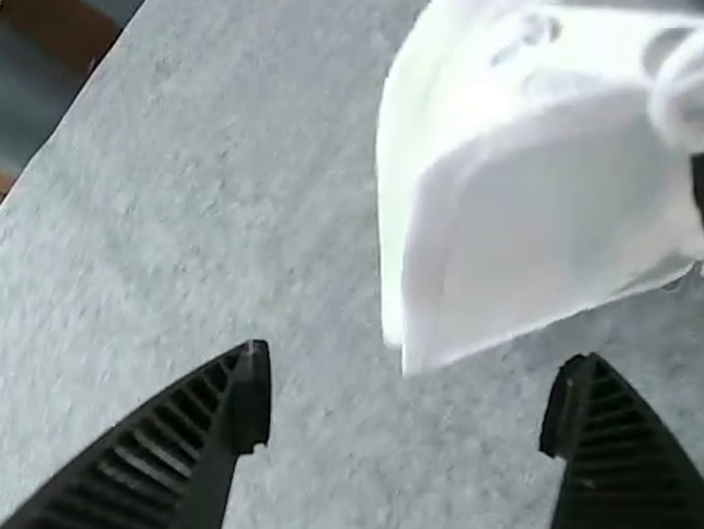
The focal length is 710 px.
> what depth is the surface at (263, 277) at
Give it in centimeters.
39.2 cm.
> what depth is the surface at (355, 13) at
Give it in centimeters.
40.2 cm.
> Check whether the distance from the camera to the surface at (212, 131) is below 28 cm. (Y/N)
N.
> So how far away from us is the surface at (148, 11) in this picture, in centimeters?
48.9 cm.
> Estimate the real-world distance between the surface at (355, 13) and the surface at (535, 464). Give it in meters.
0.258 m.
